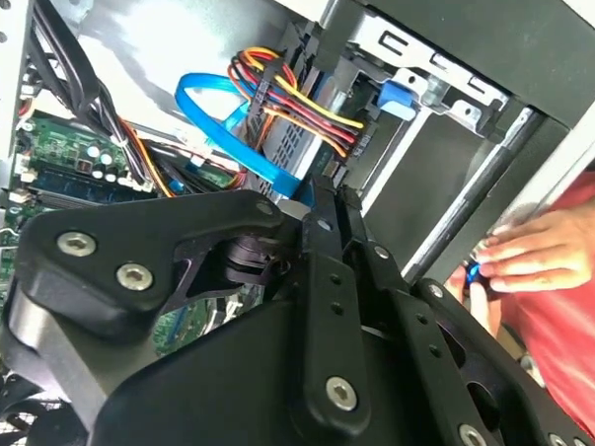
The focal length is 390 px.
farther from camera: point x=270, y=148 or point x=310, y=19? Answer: point x=270, y=148
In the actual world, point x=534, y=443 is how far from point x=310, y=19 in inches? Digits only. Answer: 5.4
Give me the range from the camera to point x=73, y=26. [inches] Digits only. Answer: 8.3
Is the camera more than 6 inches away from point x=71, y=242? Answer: No
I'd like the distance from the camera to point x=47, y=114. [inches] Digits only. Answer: 10.9
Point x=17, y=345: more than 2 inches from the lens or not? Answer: Yes
